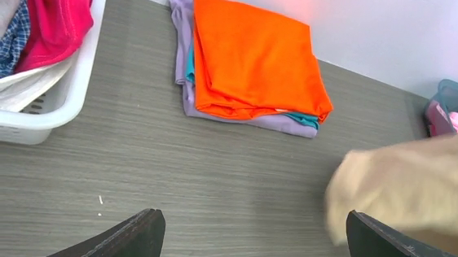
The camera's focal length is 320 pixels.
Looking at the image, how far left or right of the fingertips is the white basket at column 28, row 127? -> 7 inches to the left.
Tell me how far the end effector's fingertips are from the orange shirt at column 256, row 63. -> 16 inches.
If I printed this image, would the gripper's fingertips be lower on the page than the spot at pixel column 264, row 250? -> No.
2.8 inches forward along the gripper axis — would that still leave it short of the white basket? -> Yes.
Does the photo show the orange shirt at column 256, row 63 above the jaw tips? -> Yes.
